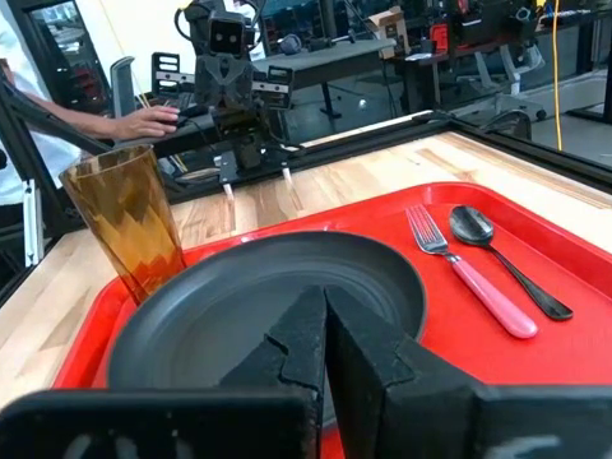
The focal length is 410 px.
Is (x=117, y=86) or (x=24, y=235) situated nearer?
(x=24, y=235)

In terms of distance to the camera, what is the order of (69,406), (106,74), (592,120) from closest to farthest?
(69,406)
(106,74)
(592,120)

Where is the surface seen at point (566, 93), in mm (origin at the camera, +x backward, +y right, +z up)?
(-3657, 2245, 1173)

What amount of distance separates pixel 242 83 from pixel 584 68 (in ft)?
14.253

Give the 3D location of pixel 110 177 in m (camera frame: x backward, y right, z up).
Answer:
(-0.385, -0.187, 0.049)

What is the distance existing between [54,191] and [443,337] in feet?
2.229

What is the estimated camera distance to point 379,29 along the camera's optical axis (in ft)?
8.392

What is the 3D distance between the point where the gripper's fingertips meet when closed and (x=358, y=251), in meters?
0.287

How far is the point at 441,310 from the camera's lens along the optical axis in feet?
1.124

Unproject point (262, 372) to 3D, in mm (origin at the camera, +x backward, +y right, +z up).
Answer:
(-61, -7, -21)

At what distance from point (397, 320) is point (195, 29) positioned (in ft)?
1.559

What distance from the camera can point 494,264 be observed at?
15.08 inches

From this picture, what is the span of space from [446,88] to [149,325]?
374.0 cm

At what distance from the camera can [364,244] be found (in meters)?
0.392

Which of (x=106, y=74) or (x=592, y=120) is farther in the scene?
(x=592, y=120)

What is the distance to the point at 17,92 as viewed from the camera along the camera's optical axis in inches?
24.70

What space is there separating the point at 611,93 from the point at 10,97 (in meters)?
3.624

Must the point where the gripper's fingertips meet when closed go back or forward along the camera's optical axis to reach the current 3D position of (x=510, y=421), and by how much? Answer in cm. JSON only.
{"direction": "back", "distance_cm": 7.4}

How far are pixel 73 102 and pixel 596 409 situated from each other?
3.920 metres

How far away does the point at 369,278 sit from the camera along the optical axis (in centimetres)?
37.4

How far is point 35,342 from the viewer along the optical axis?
0.422m

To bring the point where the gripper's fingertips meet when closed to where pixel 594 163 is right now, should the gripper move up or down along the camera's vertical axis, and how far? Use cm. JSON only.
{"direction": "up", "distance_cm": 9.4}

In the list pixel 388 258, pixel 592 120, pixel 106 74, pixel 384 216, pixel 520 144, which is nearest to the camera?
pixel 388 258

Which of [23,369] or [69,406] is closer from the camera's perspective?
[69,406]

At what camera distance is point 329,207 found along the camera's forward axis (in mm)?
584

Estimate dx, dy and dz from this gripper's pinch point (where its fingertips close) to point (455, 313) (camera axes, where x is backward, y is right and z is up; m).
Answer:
(-0.227, 0.114, -0.048)

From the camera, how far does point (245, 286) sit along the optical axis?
0.416m
